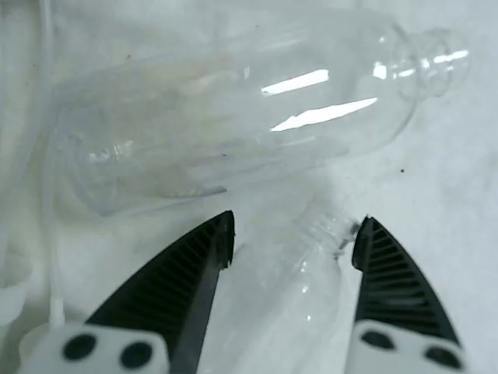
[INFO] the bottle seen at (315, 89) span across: 5.4 centimetres.
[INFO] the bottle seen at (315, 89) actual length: 15.9 centimetres.
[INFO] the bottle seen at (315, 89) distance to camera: 13.5 centimetres.
